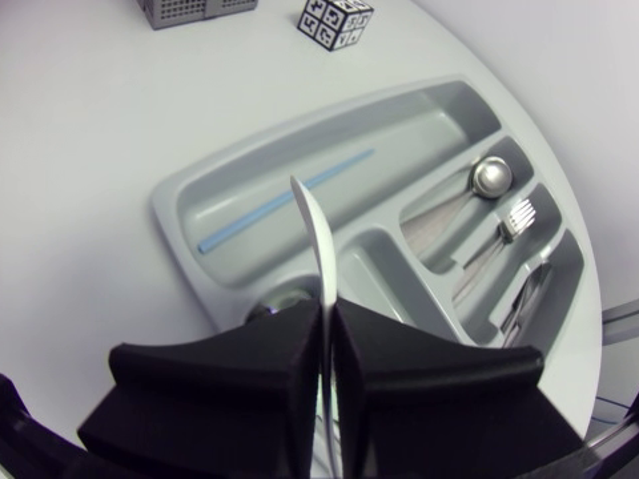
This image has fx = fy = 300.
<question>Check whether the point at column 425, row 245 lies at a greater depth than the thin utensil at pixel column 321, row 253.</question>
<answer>yes</answer>
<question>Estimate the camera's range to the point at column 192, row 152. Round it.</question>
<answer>It's about 22 centimetres away.</answer>
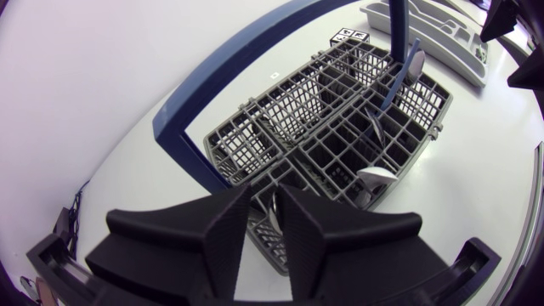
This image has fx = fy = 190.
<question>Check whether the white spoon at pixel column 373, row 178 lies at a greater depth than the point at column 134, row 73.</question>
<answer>no</answer>
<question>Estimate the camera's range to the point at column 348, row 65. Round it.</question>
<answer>It's about 18 centimetres away.</answer>
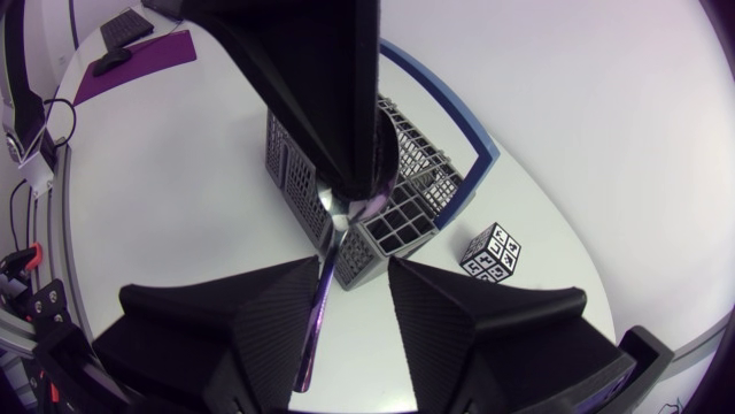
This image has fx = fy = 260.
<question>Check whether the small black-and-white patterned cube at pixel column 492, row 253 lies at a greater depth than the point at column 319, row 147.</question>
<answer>yes</answer>
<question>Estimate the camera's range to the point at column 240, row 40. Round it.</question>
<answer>It's about 6 centimetres away.</answer>
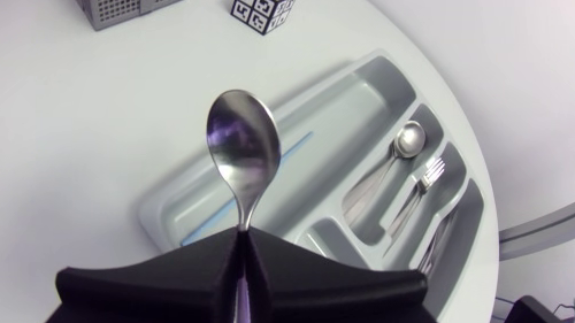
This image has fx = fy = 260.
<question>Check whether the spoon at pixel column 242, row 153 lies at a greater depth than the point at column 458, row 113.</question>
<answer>no</answer>
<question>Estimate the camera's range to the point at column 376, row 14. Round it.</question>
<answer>It's about 52 centimetres away.</answer>
